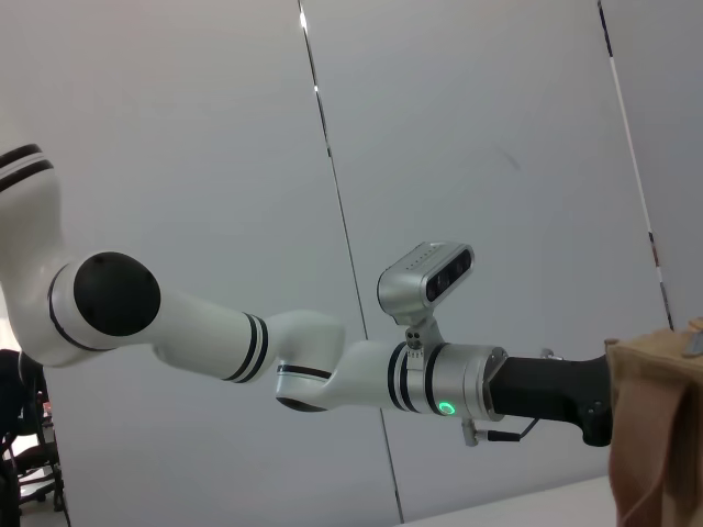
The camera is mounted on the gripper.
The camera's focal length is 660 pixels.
1. Work out how far the spot at 316,27 is from the camera's viewpoint.
A) 41 centimeters B) 87 centimeters C) 183 centimeters D) 20 centimeters
B
2. Work out how far the spot at 129,464 is from the camera's viewpoint.
A) 82 centimeters B) 321 centimeters C) 162 centimeters D) 41 centimeters
A
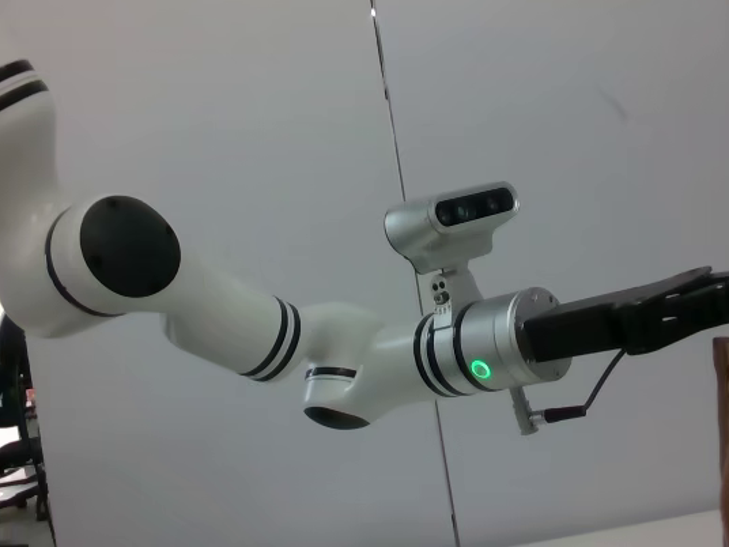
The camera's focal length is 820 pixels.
3. Work out how far the spot at 688,184 is from the camera's viewpoint.
A) 61 centimeters B) 87 centimeters
B
4. Work out how far the spot at 667,37 is from the camera's viewpoint.
A) 894 centimeters B) 189 centimeters C) 87 centimeters D) 411 centimeters
C
